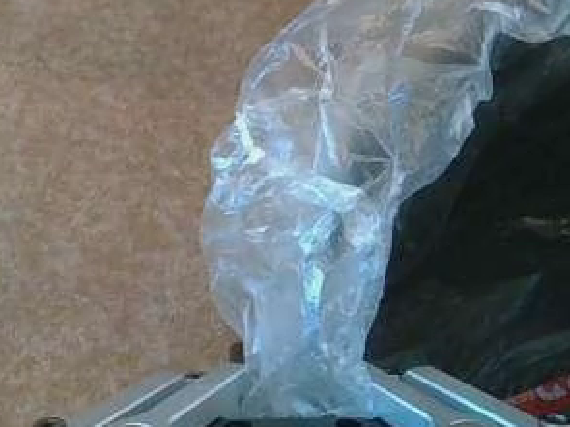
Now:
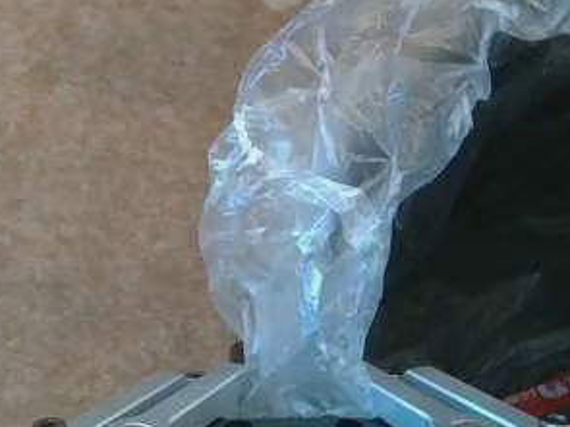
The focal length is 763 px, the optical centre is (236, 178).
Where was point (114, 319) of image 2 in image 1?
[52, 305]
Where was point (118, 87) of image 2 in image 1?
[55, 66]
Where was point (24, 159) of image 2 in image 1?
out of view
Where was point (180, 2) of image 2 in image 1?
out of view
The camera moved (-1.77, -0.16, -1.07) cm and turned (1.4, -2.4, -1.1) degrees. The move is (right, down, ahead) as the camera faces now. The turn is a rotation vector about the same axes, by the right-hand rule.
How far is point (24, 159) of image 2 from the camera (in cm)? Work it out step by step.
In image 1: out of view, so can't triangulate
Estimated depth ≈ 50.2 cm
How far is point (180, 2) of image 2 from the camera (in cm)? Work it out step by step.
In image 1: out of view, so can't triangulate
Estimated depth ≈ 56.9 cm
